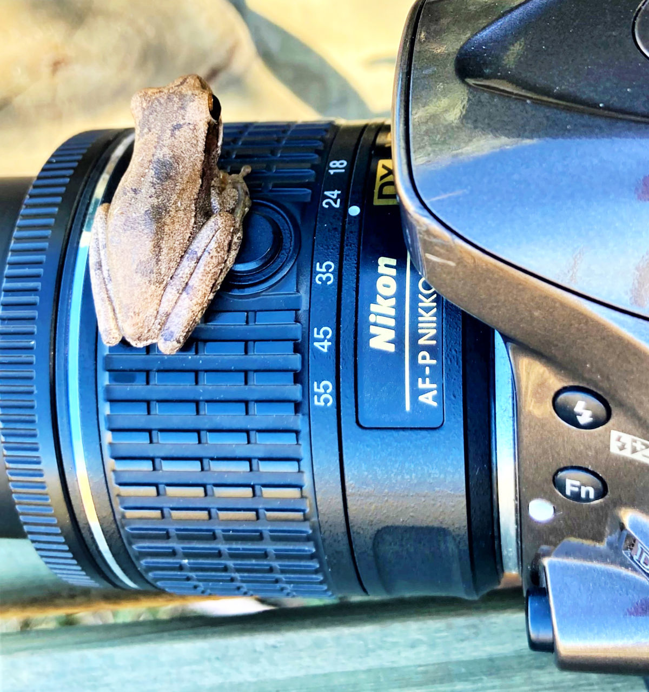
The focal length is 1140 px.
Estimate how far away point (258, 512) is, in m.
0.156
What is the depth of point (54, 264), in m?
0.161
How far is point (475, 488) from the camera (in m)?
0.149
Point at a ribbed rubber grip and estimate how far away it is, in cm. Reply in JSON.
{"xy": [225, 417], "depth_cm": 15.3}
